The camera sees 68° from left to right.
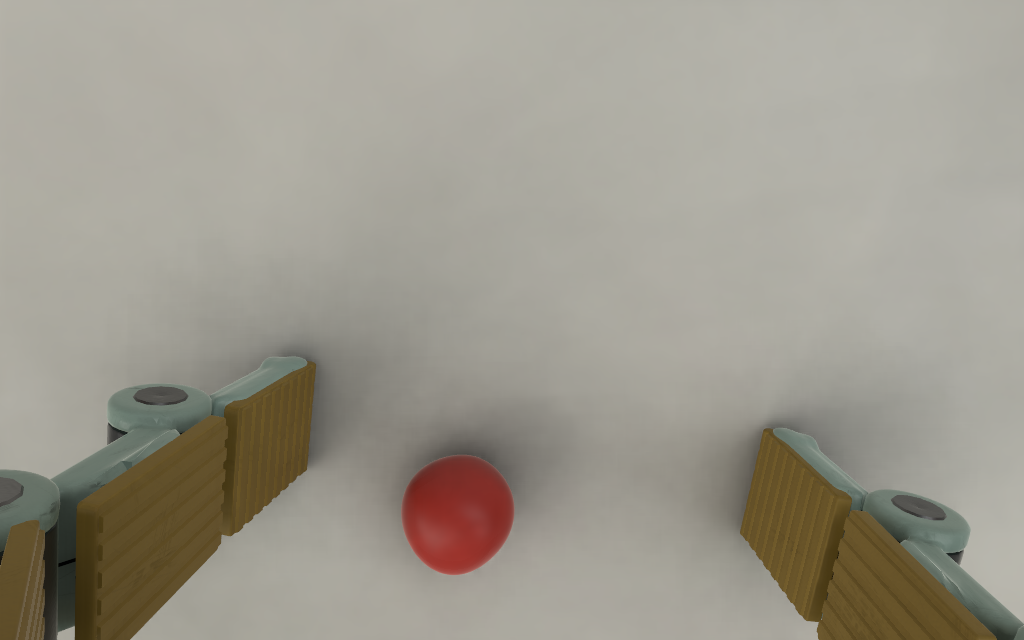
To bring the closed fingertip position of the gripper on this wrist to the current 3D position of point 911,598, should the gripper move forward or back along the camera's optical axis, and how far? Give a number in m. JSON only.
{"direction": "back", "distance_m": 0.064}

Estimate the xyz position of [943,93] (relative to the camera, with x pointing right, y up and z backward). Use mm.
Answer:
(108, 57, -190)

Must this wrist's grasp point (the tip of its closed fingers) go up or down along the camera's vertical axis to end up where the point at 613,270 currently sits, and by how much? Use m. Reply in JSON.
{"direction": "up", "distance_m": 0.052}

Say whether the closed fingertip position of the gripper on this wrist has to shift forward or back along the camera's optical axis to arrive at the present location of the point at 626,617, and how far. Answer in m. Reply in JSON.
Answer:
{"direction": "forward", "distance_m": 0.022}

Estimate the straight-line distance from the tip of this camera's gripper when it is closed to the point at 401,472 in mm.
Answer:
39

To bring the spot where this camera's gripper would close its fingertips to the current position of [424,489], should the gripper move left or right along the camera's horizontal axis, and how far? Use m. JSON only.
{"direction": "left", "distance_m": 0.027}

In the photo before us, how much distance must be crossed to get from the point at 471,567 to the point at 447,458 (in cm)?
2.8

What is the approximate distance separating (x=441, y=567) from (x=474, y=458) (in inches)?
1.13

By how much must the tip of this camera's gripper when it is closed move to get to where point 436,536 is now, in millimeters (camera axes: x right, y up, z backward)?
(-23, -15, 14)

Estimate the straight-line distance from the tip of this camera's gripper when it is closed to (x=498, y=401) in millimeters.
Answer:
20

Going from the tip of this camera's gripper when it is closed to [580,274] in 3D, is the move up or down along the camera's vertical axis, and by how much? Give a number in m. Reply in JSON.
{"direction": "up", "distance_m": 0.051}

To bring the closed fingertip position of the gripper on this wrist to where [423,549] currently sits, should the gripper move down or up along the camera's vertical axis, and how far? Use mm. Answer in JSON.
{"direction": "down", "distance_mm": 19}

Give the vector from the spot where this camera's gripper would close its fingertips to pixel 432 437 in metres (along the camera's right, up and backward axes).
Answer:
(-0.027, 0.005, -0.012)

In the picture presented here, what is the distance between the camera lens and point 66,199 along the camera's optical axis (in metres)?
0.203

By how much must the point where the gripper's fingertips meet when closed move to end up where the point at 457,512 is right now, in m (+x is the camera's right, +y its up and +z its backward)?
(-0.018, -0.009, 0.015)

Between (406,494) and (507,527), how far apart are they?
1.08 inches

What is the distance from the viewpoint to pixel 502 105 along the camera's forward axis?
19.4 centimetres

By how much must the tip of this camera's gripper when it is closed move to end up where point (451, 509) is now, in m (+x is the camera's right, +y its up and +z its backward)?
(-0.020, -0.008, 0.014)

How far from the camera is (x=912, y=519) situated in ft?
0.524

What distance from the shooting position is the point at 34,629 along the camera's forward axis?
0.343 ft
